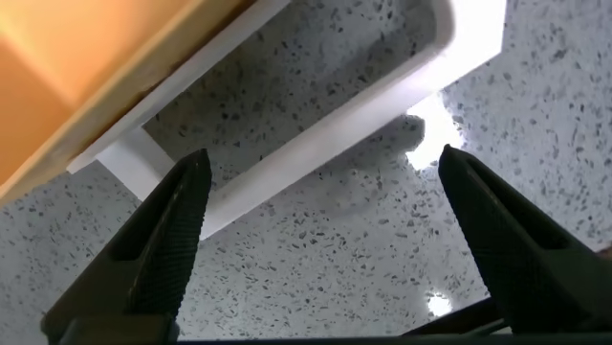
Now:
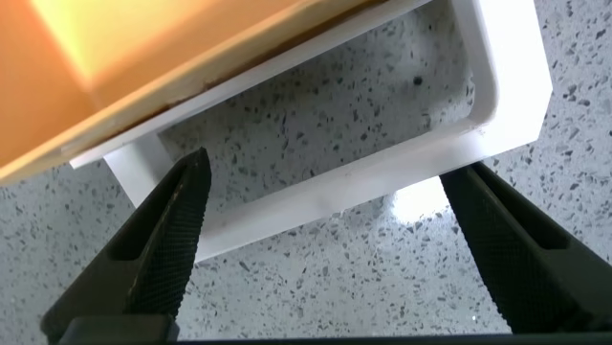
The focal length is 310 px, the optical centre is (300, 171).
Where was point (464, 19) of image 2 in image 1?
out of view
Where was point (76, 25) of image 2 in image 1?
out of view
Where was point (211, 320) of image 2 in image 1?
hidden
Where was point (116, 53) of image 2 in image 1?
out of view
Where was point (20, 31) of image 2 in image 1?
out of view
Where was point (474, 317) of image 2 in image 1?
hidden
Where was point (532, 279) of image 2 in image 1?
on the gripper
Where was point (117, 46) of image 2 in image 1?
out of view
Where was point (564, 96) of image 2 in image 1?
out of view
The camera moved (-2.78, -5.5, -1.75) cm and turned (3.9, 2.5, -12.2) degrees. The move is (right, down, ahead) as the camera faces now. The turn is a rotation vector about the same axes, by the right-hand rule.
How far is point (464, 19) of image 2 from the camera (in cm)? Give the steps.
In image 1: out of view, so can't triangulate
Depth by eye ≈ 9.2 cm
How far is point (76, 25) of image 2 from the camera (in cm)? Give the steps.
In image 1: out of view, so can't triangulate
Depth by eye ≈ 13.5 cm
